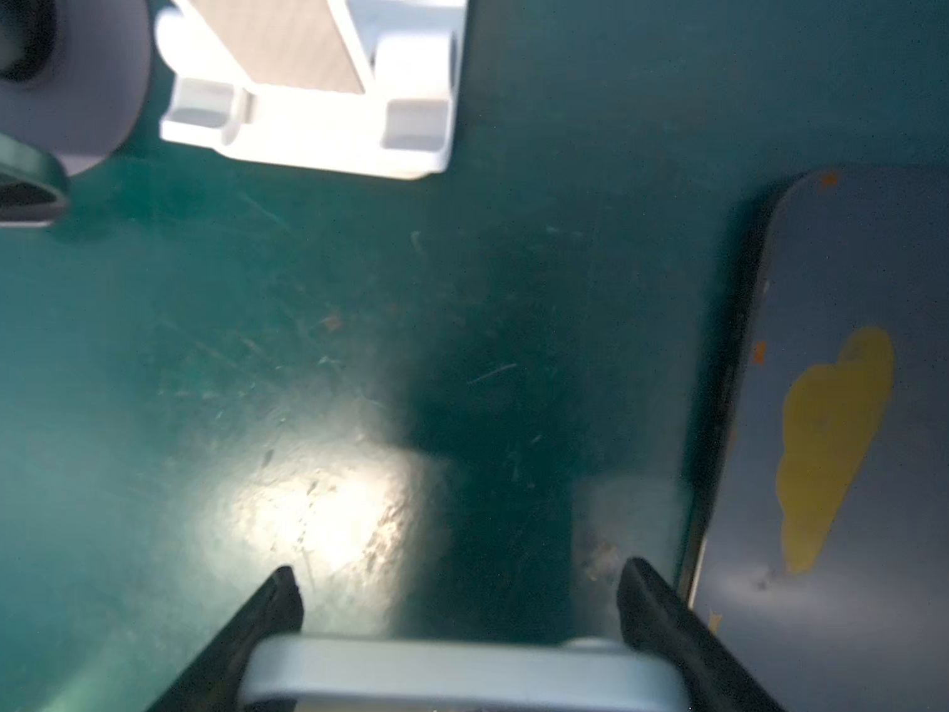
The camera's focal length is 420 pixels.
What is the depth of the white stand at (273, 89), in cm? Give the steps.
True span ~ 6.7 cm
Edges: (173, 89), (457, 89)
Span in pixels = 457 - 173 = 284 px
Distance = focal length * true span / span in pixels = 420 * 6.7 / 284 = 9.9 cm
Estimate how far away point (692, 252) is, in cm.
10.3
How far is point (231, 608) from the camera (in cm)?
14.3
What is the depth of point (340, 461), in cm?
12.7
